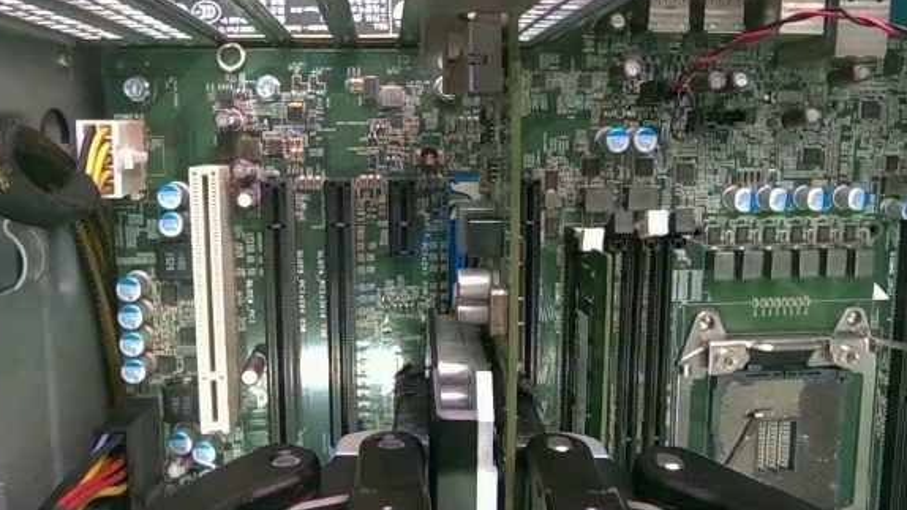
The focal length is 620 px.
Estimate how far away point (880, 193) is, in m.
0.22
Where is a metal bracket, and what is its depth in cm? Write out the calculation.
Location: (711, 352)
Edges: (684, 344), (870, 340)
Size in the image = √((870 - 684)² + (344 - 340)²) = 186 px
True size ≈ 6.8 cm
Distance = focal length · true size / size in the image = 620 · 6.8 / 186 = 22.7 cm
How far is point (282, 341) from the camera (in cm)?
20.9
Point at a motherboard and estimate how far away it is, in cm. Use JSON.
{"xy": [711, 217], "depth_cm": 21.7}
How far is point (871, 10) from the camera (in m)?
0.18
